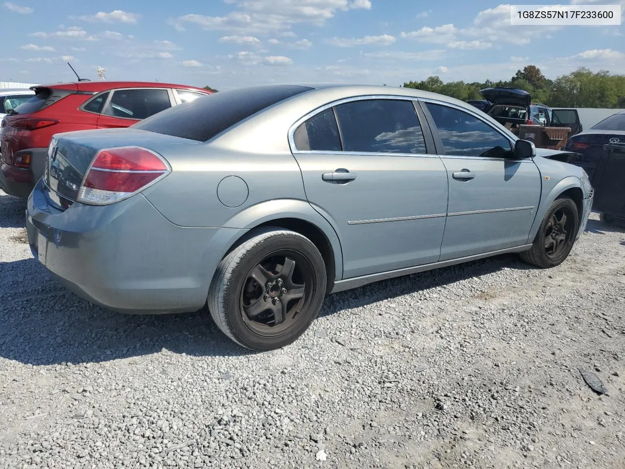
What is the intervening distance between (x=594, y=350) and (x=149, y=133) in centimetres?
322

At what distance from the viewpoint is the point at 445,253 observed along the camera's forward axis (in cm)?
389

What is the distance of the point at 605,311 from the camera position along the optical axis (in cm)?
392

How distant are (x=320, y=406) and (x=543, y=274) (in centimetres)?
318

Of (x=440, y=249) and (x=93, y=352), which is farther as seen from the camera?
(x=440, y=249)

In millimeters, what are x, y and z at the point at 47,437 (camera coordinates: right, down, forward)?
(-1171, 895, 2180)

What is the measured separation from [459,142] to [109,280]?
110 inches

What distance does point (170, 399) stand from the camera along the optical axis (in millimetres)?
2508

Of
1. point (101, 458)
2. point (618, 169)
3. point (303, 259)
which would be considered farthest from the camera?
point (618, 169)

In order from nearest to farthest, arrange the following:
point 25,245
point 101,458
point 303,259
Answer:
point 101,458
point 303,259
point 25,245

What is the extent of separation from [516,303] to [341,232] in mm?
1794

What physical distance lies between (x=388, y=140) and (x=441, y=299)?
139cm

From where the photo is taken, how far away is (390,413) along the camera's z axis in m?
2.49

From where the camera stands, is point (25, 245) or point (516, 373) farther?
point (25, 245)

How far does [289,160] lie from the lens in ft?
9.64

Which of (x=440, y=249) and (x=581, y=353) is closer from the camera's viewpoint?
(x=581, y=353)

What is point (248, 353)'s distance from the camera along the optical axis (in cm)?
301

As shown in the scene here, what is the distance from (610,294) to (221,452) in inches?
146

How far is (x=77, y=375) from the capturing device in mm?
2680

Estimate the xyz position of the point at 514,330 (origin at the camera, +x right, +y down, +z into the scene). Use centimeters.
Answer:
(144, 68, 350)

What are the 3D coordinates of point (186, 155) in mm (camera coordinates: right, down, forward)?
(-670, -423, 2635)

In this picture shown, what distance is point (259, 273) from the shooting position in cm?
291

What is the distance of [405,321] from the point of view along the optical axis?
3.56 m
